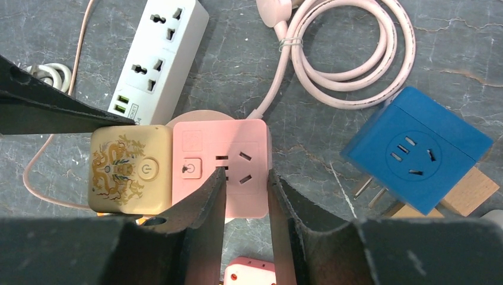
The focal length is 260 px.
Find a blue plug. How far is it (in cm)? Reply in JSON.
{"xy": [414, 146], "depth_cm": 15.7}
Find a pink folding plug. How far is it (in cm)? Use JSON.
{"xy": [213, 143], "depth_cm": 15.5}
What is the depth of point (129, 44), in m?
0.276
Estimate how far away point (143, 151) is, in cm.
16.0
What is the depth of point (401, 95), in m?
0.161
